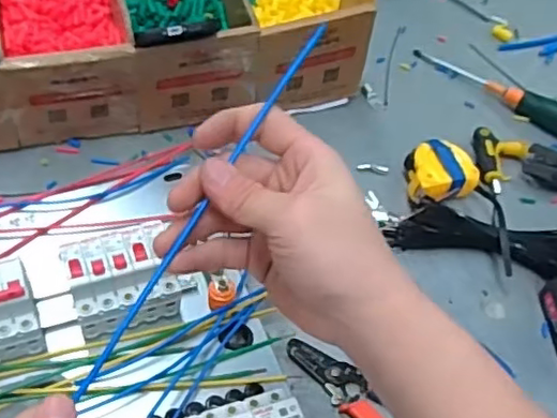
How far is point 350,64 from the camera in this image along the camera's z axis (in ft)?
2.445

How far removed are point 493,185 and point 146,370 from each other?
424 millimetres

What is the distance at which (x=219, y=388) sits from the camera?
53.7cm

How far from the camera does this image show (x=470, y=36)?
91.3 centimetres

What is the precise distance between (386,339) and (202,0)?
1.886 feet

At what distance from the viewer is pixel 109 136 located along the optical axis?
2.384 ft

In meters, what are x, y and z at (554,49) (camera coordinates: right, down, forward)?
(0.354, -0.200, 0.917)

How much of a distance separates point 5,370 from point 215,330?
0.185 m

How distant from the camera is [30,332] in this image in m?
0.505

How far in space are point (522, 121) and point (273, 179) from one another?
0.541 metres

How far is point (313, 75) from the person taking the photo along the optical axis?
2.403 ft

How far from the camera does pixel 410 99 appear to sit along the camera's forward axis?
819 mm

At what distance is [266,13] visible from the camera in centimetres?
77.3

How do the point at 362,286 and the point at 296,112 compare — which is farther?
the point at 296,112

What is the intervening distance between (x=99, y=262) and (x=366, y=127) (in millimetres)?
380

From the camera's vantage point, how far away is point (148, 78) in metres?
0.674

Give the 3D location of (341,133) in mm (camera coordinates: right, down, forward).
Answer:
(68, -81, 753)

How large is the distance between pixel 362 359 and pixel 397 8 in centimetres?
69.7

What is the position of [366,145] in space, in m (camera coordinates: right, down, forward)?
(0.096, -0.067, 0.748)
